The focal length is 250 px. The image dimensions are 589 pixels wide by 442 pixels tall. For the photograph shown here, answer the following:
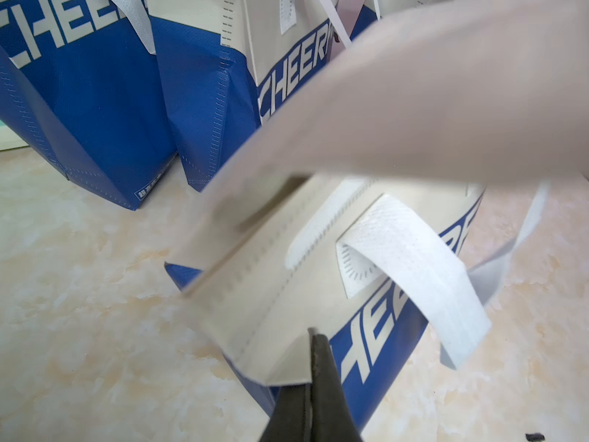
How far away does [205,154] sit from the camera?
0.760 feet

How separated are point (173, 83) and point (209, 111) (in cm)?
3.1

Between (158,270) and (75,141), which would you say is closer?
(75,141)

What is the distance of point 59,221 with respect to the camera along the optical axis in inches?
11.74

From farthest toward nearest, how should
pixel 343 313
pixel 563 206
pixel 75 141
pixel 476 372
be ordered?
pixel 563 206 > pixel 476 372 > pixel 75 141 > pixel 343 313

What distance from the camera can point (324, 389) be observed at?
2.58 inches

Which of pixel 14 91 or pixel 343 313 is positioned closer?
pixel 343 313

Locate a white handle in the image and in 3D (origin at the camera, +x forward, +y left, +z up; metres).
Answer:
[421, 275], at (0.089, -0.047, -0.019)

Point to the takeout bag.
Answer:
(295, 306)

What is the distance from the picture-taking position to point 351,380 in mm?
109

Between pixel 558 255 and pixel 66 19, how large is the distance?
0.590 metres

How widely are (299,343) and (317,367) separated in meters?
0.010

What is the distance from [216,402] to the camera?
23.2 cm

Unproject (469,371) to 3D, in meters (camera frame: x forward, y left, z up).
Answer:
(0.265, -0.191, -0.153)

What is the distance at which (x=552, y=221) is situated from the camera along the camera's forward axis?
0.378 m

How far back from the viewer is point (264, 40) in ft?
0.488

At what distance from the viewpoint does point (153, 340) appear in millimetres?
250

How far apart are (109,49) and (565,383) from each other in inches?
20.88

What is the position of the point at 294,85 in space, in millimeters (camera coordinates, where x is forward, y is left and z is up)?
(204, 0, 107)

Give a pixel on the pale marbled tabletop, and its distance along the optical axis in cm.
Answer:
(46, 287), 26.4 cm
